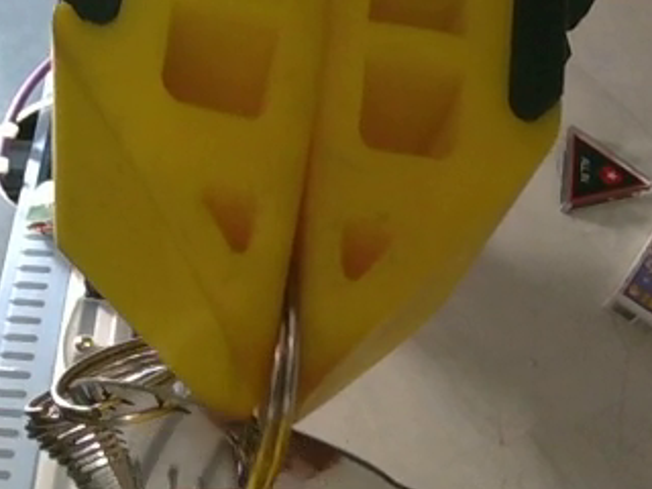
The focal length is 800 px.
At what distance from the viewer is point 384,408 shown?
44.6cm

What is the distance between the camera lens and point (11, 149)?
49.6 cm

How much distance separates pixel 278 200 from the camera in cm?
7.2

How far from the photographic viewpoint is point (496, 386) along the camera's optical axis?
463mm

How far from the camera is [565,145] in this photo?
557 millimetres

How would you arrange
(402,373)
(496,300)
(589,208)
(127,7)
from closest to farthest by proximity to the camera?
(127,7) → (402,373) → (496,300) → (589,208)

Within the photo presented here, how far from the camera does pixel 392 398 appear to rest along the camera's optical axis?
17.71 inches

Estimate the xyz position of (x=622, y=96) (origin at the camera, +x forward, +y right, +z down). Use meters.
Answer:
(0.595, 0.213, -0.107)

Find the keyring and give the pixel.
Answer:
(280, 355)

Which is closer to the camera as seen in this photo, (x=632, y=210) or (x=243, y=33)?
(x=243, y=33)

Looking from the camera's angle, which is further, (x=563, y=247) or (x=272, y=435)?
(x=563, y=247)

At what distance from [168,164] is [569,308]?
45.7 cm

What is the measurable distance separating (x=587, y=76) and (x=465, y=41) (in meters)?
0.558

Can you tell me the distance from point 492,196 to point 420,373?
0.392 meters

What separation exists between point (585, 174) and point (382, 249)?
19.69 inches

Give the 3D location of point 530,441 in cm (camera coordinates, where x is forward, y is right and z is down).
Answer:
(44.9, 11.2, 10.8)

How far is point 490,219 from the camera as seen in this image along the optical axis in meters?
0.079

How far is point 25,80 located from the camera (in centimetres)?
52.5
